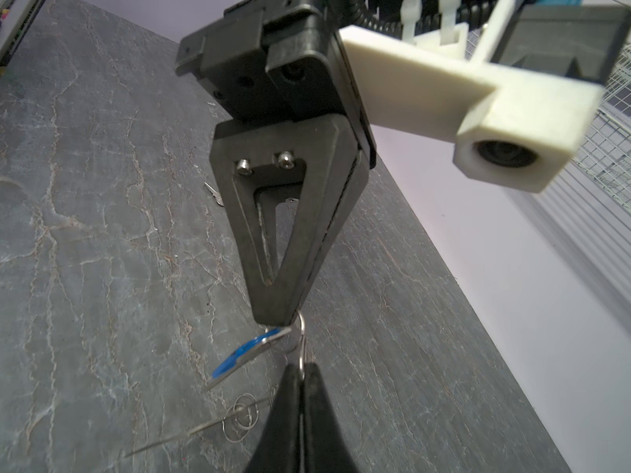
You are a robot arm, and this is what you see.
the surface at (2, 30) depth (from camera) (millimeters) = 283
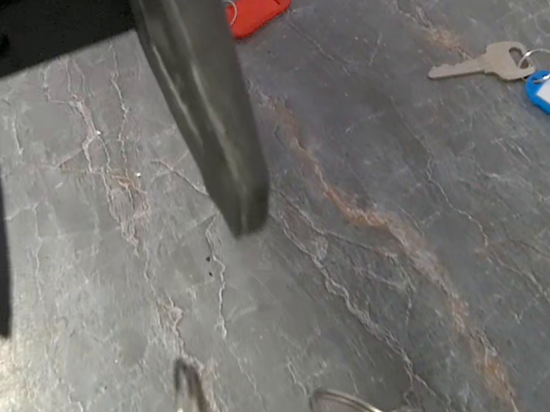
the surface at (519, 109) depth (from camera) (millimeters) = 302
